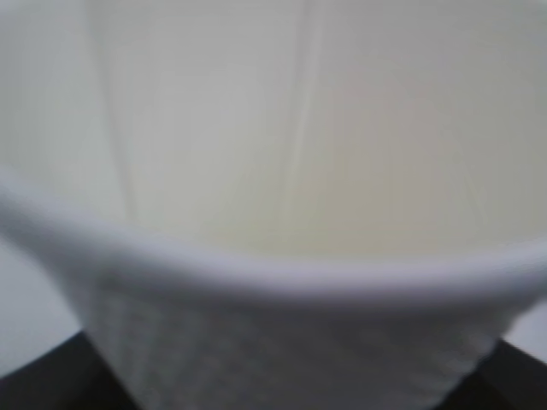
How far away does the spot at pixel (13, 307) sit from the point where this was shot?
21.7 centimetres
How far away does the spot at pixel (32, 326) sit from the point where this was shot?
21.0 centimetres
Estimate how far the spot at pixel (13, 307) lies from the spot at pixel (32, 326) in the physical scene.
1.7 centimetres
